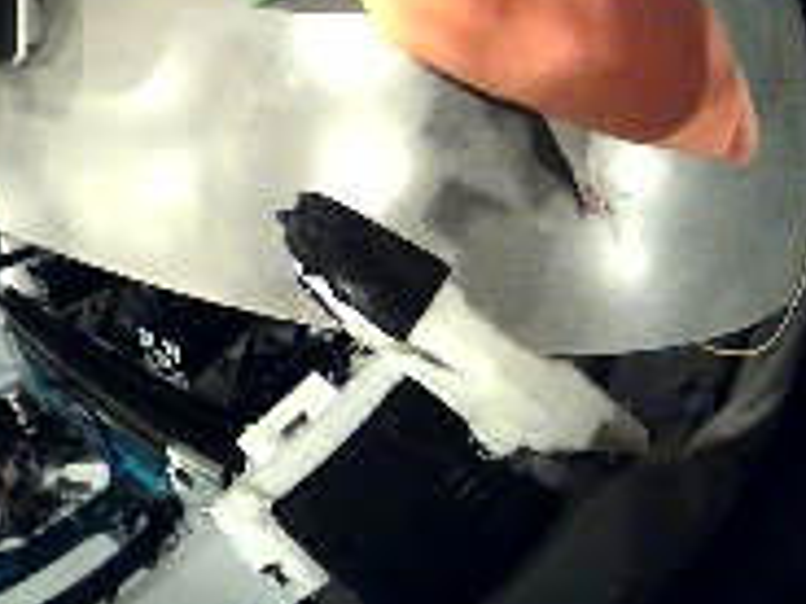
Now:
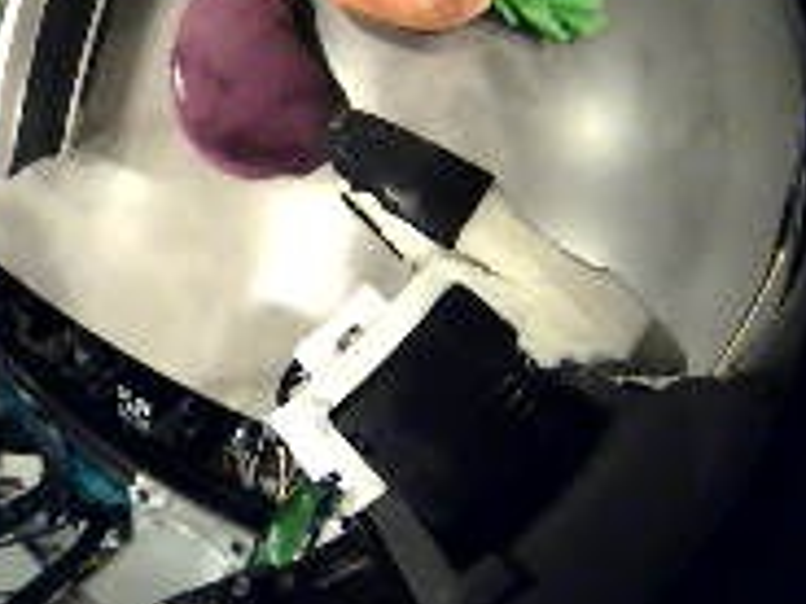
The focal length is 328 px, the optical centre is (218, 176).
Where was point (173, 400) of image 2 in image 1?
[219, 345]
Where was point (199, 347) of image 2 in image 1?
[215, 233]
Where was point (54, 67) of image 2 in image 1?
out of view
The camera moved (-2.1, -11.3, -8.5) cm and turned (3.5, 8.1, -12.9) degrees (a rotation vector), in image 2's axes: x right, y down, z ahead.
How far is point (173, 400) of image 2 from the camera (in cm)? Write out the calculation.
Match in image 1: (219, 345)
Lens distortion: too large to triangulate
Depth ≈ 37.1 cm
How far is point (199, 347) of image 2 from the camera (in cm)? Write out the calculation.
Match in image 1: (215, 233)
Lens distortion: too large to triangulate
Depth ≈ 27.6 cm
